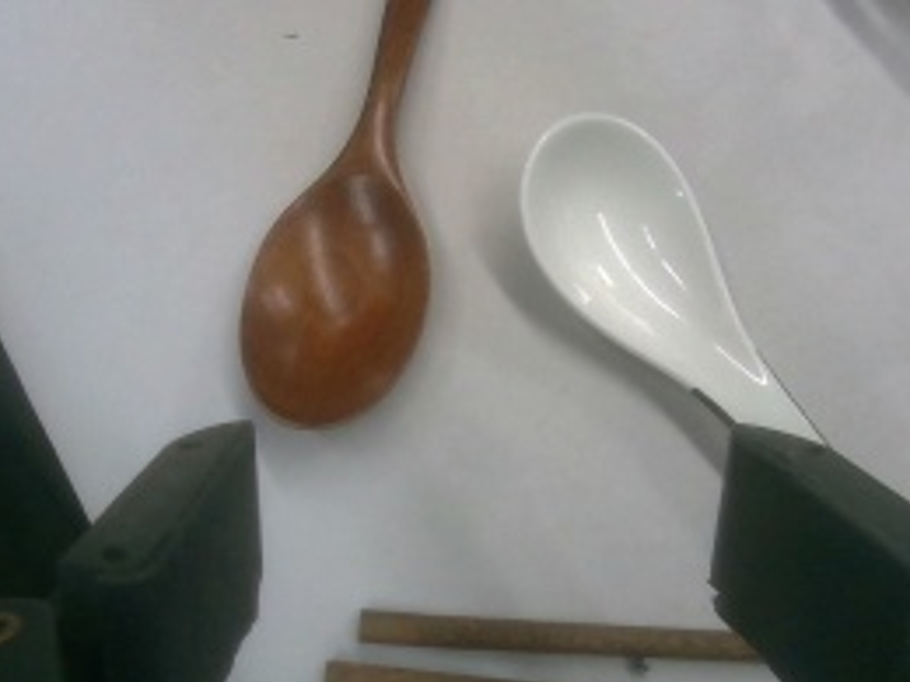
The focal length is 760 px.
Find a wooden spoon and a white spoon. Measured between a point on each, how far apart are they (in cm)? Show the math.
Wooden spoon: at (341, 274), depth ≈ 16.7 cm
White spoon: at (614, 222), depth ≈ 17.7 cm
Gap in the image plane ≈ 6.4 cm
Depth gap = 17.7 − 16.7 = 1.0 cm
Straight-line distance = √(gap in the image plane² + depth gap²) = √(6.4² + 1.0²) = 6.5 cm
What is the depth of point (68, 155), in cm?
19.4
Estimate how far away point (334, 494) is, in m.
0.17
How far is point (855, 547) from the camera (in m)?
0.07
